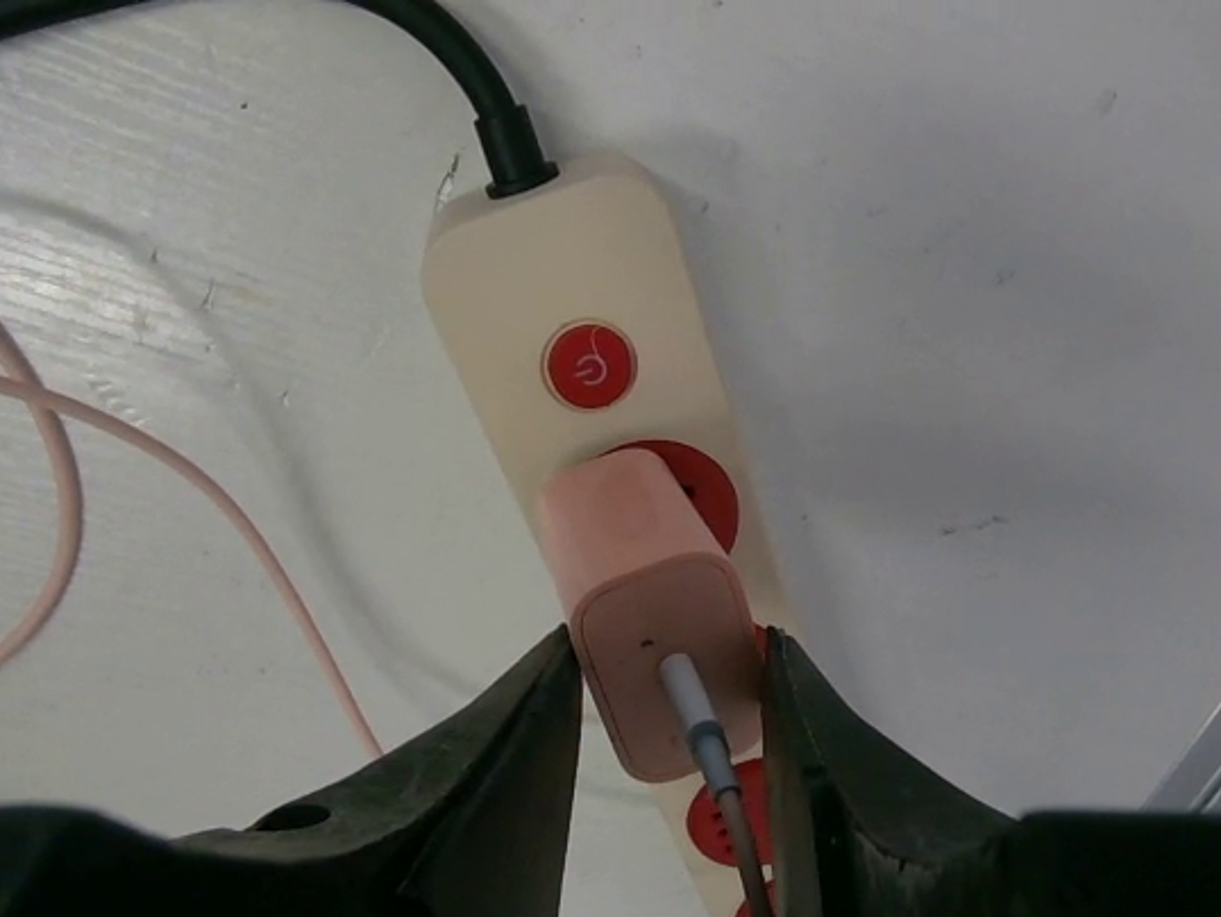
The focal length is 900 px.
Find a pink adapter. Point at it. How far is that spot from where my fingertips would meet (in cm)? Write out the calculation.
Where the fingertips would meet: pixel (669, 650), depth ≈ 14.9 cm
Pink adapter: pixel (650, 591), depth ≈ 13.4 cm
Ahead = object depth - fingertip depth = 13.4 - 14.9 = -1.5 cm
Right of the fingertips ≈ -0.2 cm
Down from the fingertips ≈ -1.1 cm
Distance = sqrt(ahead^2 + right^2 + down^2) = sqrt((-1.5)^2 + (-0.2)^2 + (-1.1)^2) = 1.9 cm
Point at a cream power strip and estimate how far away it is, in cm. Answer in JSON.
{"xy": [559, 284], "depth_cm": 15.3}
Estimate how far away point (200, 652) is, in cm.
20.7
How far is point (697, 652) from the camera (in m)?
0.14
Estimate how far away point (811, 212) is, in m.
0.18
